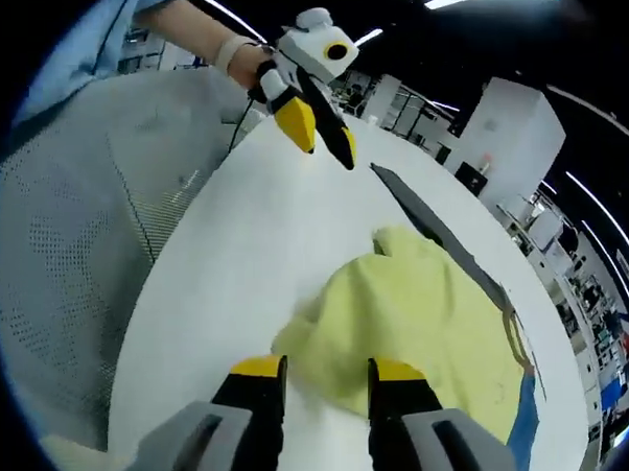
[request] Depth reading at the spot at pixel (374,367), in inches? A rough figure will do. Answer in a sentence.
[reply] Seen from the camera, the spot at pixel (374,367) lies at a depth of 3 inches.
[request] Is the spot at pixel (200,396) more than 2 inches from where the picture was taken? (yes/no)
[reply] yes
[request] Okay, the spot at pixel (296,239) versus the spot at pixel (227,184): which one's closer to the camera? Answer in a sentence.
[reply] For the spot at pixel (296,239) versus the spot at pixel (227,184), closer to the camera is the spot at pixel (296,239).
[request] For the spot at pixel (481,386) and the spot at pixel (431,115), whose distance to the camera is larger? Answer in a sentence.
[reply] When the spot at pixel (481,386) and the spot at pixel (431,115) are compared by camera distance, the farther is the spot at pixel (431,115).
